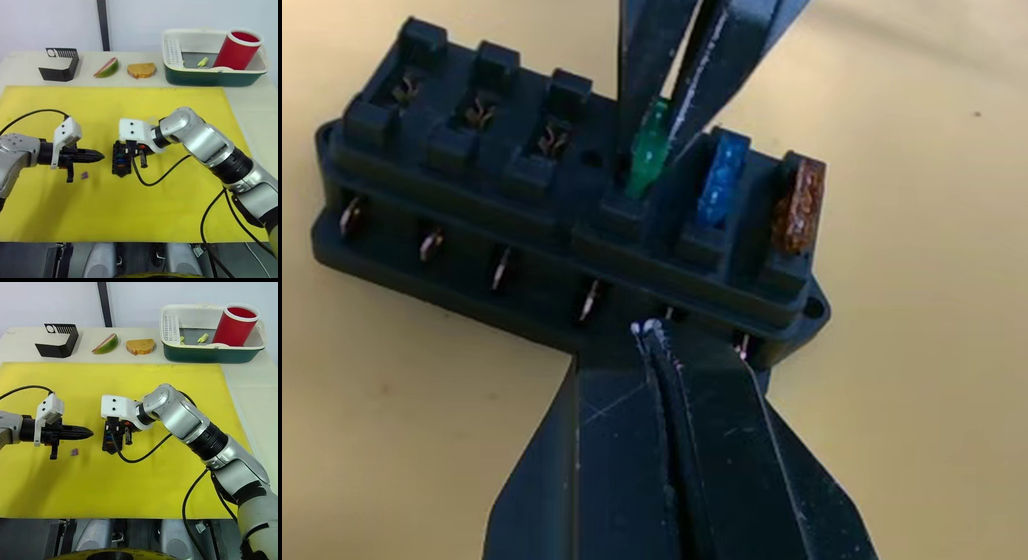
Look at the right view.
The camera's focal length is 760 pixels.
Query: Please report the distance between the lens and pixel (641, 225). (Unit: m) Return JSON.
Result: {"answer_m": 0.132}
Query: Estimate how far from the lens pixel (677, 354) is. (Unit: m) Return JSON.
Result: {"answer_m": 0.080}
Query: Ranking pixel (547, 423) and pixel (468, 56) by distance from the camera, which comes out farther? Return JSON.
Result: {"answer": "pixel (468, 56)"}
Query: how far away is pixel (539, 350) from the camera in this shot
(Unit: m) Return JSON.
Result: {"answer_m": 0.149}
